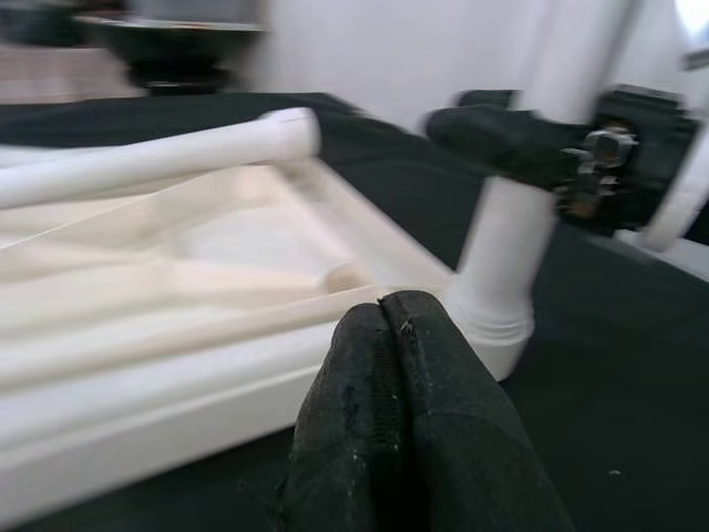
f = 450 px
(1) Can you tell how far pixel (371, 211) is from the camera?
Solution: That's 36 centimetres.
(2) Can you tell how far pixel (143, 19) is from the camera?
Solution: That's 89 centimetres.
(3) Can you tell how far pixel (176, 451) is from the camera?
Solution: That's 21 centimetres.
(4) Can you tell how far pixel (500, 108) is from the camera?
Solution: That's 20 centimetres.
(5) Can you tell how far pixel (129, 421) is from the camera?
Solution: That's 20 centimetres.
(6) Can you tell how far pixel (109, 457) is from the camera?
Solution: That's 20 centimetres.
